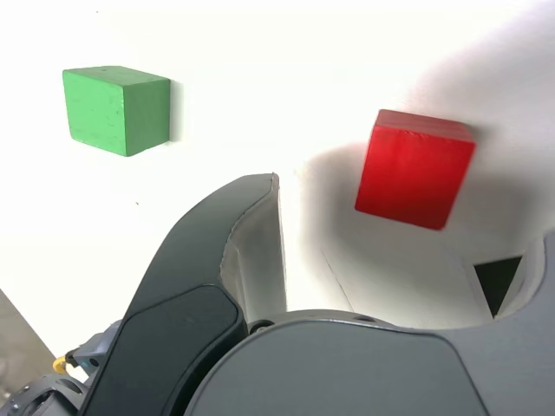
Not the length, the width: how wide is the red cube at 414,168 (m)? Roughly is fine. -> 0.04 metres.
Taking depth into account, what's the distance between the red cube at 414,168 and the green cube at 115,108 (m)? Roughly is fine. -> 0.15 metres.
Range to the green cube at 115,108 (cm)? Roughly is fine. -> 18 centimetres.
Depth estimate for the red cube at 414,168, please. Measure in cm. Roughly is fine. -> 14 centimetres.
